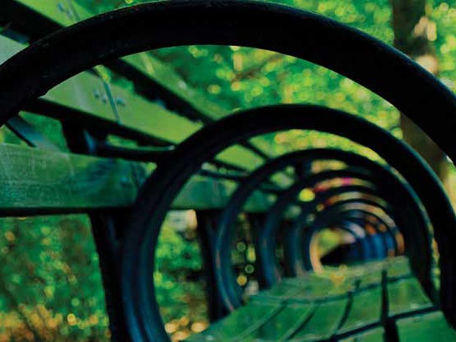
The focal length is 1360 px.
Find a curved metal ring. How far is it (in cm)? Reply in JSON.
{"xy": [351, 159], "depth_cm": 246.5}
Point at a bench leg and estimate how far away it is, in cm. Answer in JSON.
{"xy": [113, 291], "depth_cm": 210.1}
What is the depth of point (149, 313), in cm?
209.2
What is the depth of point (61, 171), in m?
1.85
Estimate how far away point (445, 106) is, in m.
1.40
